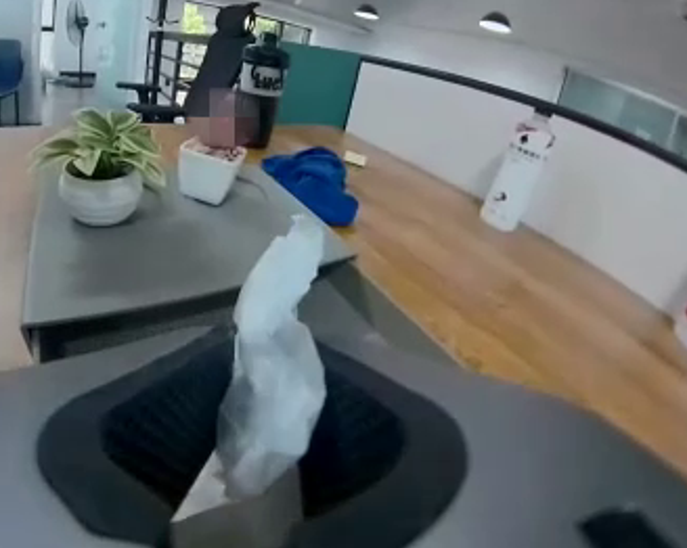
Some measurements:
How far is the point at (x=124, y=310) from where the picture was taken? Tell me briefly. Maybe 15.0 centimetres.
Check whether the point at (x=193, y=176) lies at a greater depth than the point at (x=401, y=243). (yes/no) no
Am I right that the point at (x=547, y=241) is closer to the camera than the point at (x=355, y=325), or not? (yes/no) no
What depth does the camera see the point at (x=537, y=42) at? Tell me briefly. Somewhere near 448.6 centimetres.
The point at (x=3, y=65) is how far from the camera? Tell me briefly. Depth: 115.3 centimetres.
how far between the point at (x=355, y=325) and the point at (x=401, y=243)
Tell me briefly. About 17.2 centimetres apart.
